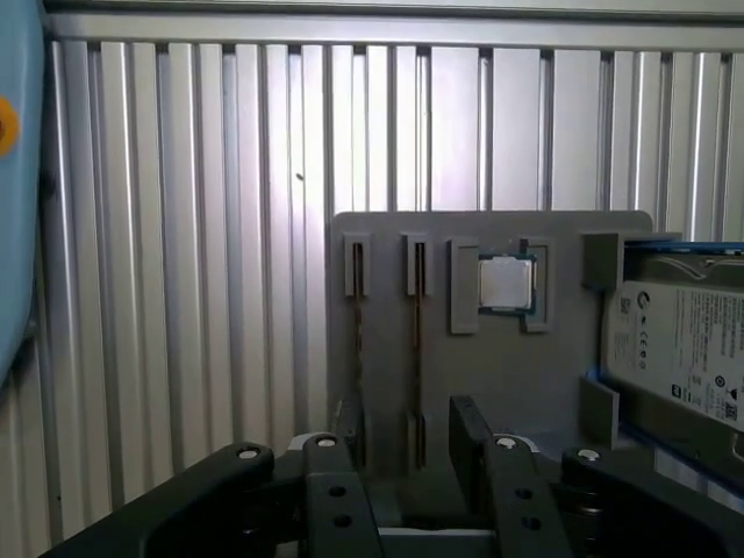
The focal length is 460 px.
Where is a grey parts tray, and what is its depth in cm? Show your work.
Position in the image: (520, 365)
Opposite edges: (330, 344), (599, 344)
Size in pixels = 599 − 330 = 269 px
Real size ≈ 17.2 cm
Depth = focal length × real size ÷ size in pixels = 460 × 17.2 ÷ 269 = 29.4 cm
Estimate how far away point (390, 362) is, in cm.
28.8
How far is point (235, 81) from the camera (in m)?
0.279
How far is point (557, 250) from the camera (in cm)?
28.8
